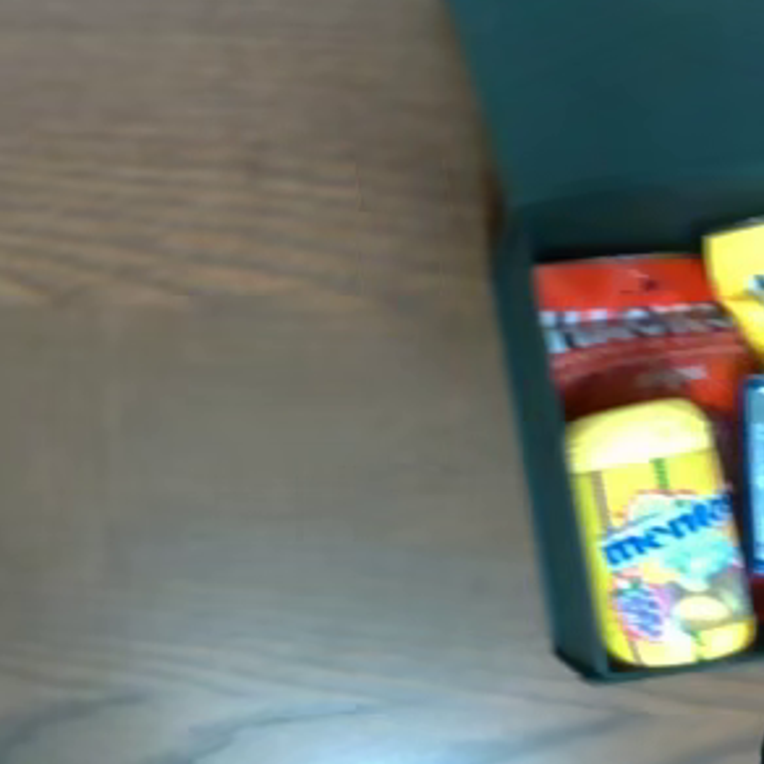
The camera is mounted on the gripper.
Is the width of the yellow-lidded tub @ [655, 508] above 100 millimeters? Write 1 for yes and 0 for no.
0
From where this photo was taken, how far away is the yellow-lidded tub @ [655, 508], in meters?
Around 0.299 meters.
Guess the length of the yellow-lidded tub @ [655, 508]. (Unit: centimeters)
Around 9.1 centimeters.
